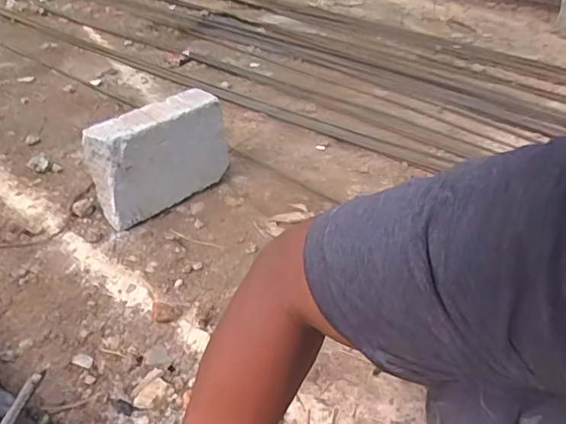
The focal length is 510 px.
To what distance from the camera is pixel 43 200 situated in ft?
3.624

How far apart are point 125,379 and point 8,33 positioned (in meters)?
1.655

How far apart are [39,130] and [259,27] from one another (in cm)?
96.9

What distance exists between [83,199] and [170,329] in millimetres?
412

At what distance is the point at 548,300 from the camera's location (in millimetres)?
187

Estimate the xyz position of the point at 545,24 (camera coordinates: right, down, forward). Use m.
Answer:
(0.983, -0.701, 1.891)

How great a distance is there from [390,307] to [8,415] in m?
0.562

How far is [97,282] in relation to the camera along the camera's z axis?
35.79 inches

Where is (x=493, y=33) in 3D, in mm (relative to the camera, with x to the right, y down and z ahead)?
(795, -677, 1912)

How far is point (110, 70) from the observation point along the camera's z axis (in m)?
1.666

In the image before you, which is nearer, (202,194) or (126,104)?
(202,194)

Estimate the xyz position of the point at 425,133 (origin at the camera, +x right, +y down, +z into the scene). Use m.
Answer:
(0.364, -0.202, 1.291)

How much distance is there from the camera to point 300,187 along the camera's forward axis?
1.130 m

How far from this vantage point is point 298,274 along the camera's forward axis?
33.5cm

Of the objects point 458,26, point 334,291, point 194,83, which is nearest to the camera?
point 334,291

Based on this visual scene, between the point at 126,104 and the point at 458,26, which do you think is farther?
the point at 458,26

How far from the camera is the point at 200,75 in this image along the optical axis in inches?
64.07

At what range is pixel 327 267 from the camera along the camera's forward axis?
30.7 centimetres

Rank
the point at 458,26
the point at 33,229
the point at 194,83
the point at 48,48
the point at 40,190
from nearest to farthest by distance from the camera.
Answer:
the point at 33,229, the point at 40,190, the point at 194,83, the point at 48,48, the point at 458,26

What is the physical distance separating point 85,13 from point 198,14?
0.478m

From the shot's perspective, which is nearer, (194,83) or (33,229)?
(33,229)

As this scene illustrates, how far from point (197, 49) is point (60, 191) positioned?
83.6cm

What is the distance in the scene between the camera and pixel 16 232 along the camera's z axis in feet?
3.311
